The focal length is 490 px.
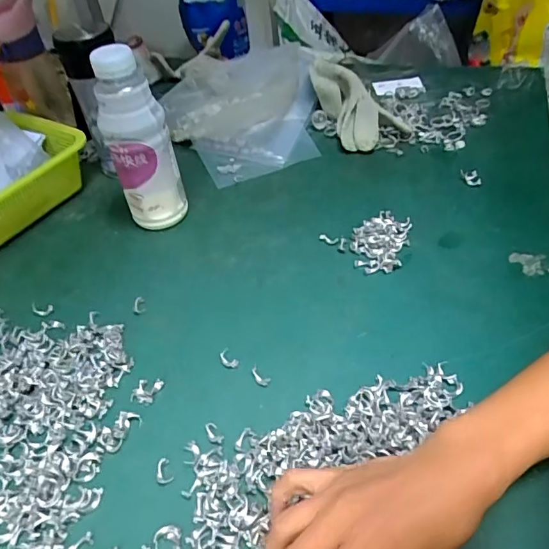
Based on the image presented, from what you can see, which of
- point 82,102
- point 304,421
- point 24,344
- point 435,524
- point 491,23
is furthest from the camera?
point 491,23

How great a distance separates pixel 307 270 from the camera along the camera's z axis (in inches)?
20.12

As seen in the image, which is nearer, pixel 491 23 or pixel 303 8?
pixel 491 23

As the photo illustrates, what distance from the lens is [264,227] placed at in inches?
22.41

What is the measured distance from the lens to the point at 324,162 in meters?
0.660

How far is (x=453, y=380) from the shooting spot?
1.288ft

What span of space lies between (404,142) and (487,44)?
1.130 m

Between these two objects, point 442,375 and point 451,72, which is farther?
point 451,72

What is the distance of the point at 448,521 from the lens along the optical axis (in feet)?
0.859

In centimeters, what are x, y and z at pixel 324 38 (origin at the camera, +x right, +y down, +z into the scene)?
(19.2, -90.2, 185.4)

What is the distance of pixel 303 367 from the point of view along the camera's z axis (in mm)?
418

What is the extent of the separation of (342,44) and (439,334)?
175.9 cm

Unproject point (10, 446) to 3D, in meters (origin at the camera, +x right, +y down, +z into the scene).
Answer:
(-0.209, 0.136, 0.386)

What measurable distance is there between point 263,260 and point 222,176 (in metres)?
0.176

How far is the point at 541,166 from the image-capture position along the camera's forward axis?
59.4 centimetres

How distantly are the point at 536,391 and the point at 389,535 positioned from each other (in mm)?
137

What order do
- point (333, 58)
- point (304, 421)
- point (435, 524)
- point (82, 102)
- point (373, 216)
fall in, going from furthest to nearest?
point (333, 58) > point (82, 102) > point (373, 216) > point (304, 421) > point (435, 524)

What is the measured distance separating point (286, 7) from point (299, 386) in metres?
1.523

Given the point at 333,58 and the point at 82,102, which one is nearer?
the point at 82,102

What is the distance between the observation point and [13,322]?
483mm

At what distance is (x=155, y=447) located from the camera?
14.87 inches

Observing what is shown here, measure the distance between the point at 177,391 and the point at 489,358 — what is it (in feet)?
0.868

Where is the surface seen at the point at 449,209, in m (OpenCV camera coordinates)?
(0.202, -0.075, 0.562)
